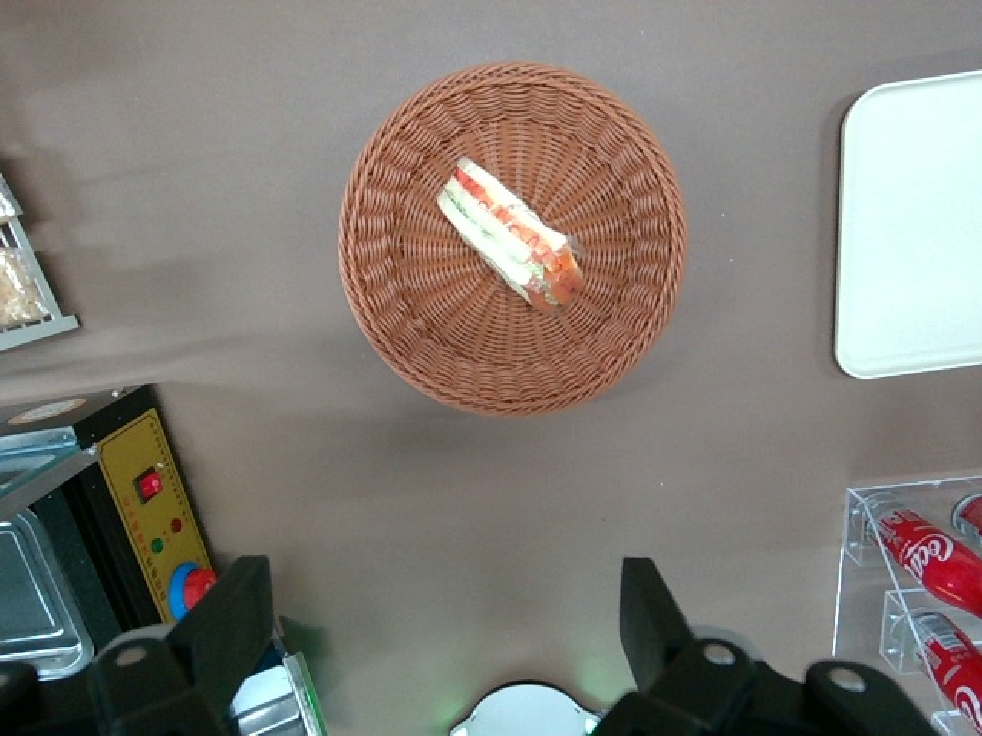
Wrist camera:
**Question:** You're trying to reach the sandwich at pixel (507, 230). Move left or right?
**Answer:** right

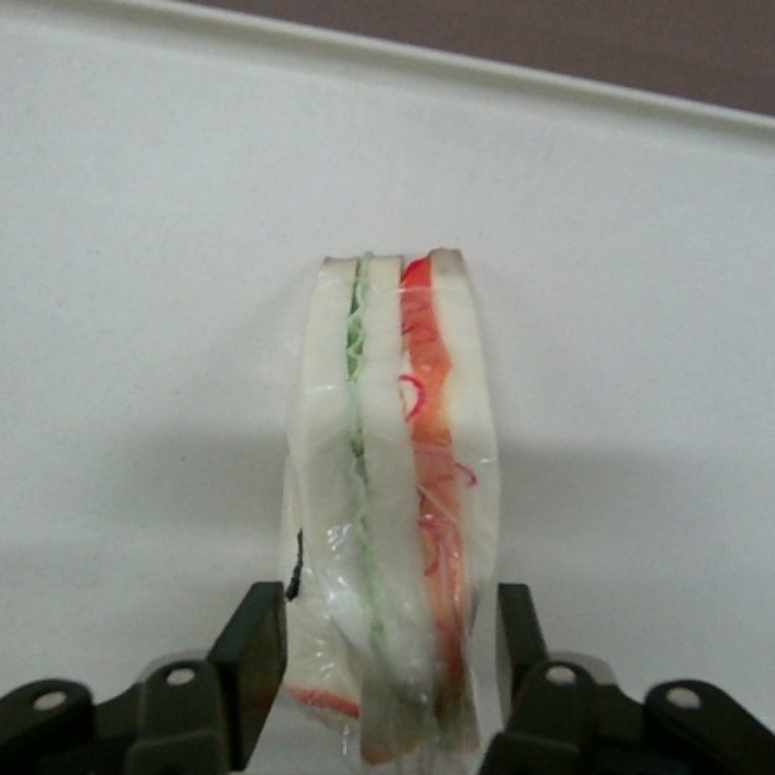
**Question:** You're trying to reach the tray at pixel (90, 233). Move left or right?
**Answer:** left

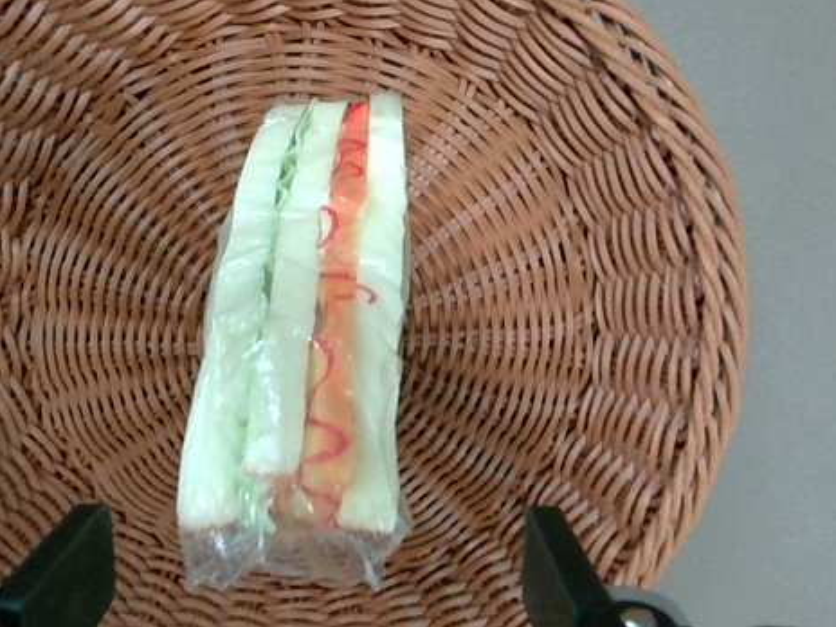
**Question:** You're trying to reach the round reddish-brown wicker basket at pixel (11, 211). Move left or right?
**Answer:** left

